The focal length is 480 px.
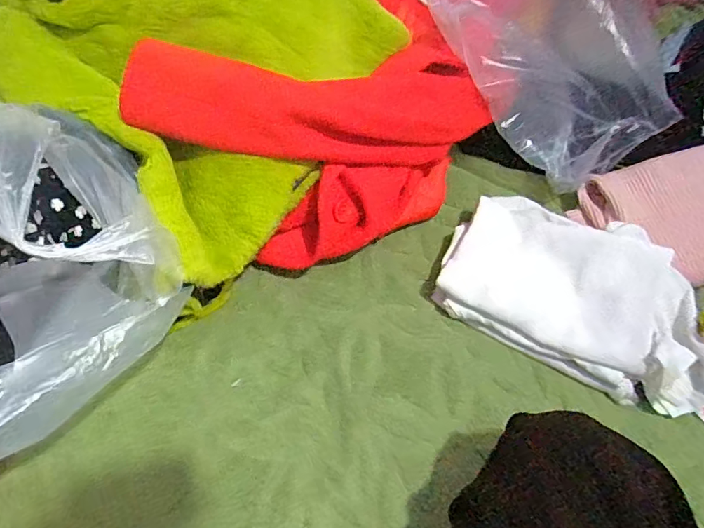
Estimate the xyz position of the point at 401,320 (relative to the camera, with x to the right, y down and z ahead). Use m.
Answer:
(0.063, 0.070, 0.629)

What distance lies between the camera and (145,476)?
0.522 m

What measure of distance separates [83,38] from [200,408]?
562mm

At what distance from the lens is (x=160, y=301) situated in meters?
0.495

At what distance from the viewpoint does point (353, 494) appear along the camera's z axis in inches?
20.92

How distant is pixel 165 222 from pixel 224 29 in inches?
10.23

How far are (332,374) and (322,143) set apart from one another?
0.903 feet

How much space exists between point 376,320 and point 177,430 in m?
0.265

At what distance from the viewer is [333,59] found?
22.92 inches

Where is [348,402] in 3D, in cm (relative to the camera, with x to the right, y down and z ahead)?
(-0.5, 15.8, 57.7)

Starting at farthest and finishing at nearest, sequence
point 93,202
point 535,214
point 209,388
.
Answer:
point 535,214 > point 209,388 > point 93,202

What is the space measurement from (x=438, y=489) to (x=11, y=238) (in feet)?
1.537

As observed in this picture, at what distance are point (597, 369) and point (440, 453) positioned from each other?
203 millimetres

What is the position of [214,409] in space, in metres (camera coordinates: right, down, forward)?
(-0.161, 0.167, 0.573)

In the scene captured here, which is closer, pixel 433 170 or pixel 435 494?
pixel 435 494

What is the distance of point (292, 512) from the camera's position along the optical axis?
1.718 feet

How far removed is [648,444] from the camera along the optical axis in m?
0.553

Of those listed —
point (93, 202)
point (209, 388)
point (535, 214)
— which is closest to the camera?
point (93, 202)

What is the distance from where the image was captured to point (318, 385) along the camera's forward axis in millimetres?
591

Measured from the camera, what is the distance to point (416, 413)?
22.21 inches

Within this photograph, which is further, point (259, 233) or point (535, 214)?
point (535, 214)

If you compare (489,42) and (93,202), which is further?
(489,42)

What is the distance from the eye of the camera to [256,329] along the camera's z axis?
2.043ft
